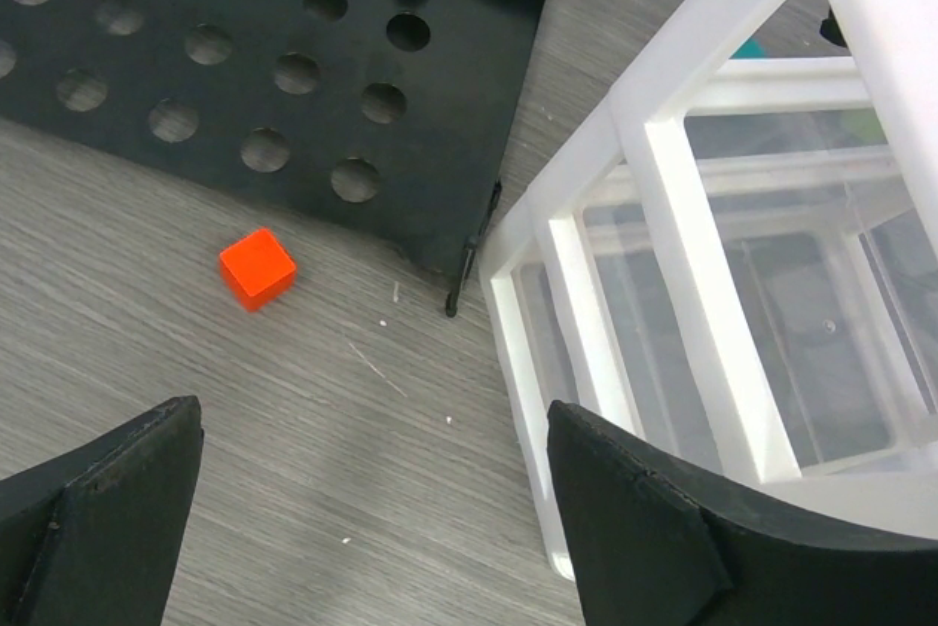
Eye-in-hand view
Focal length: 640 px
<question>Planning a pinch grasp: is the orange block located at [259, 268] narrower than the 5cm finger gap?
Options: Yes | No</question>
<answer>Yes</answer>
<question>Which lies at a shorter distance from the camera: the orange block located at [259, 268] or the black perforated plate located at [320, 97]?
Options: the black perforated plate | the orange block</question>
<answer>the orange block</answer>
